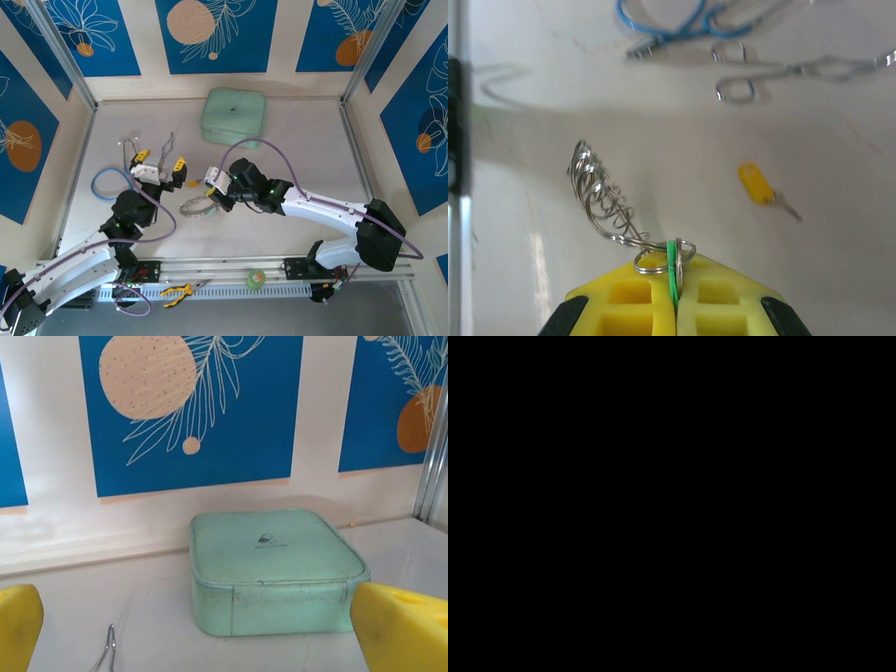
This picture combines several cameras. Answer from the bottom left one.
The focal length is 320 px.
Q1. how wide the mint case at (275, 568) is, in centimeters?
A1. About 24.8 cm across.

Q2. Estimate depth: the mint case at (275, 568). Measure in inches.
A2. The camera is 17.6 in from the mint case at (275, 568).

